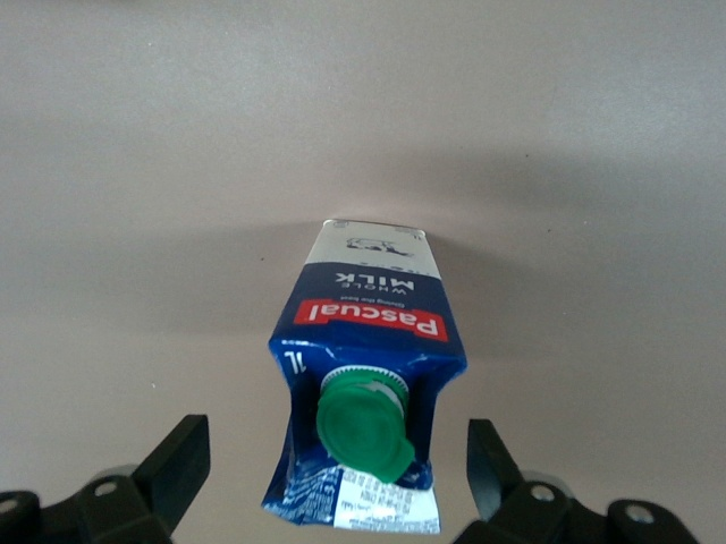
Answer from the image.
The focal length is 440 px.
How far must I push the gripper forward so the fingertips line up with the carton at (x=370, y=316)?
roughly 0.7 cm
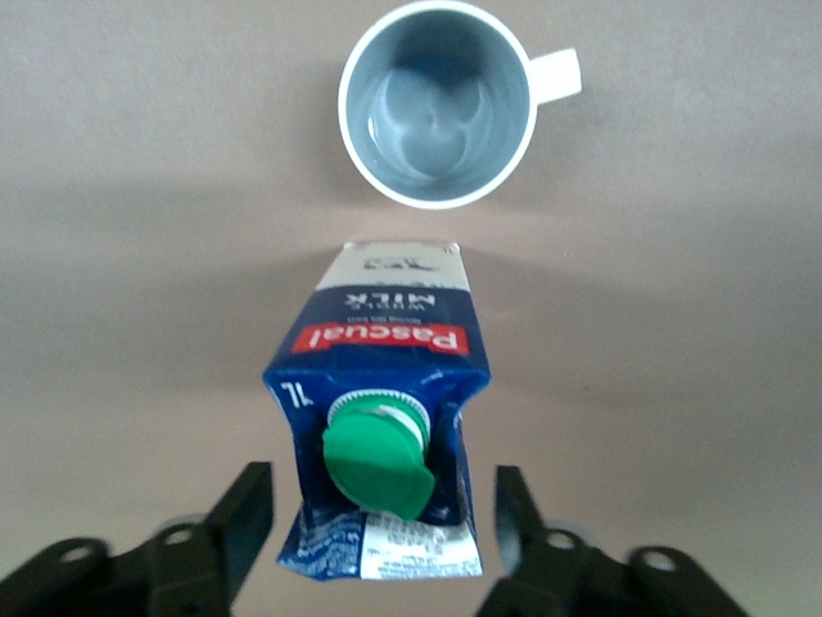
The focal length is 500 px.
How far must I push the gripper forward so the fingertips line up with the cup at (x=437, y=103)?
roughly 14.6 cm
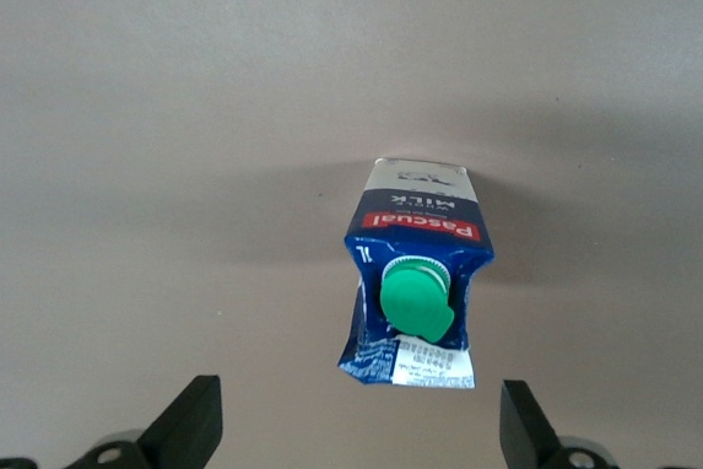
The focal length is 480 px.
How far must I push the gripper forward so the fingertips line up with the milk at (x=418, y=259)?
roughly 5.7 cm
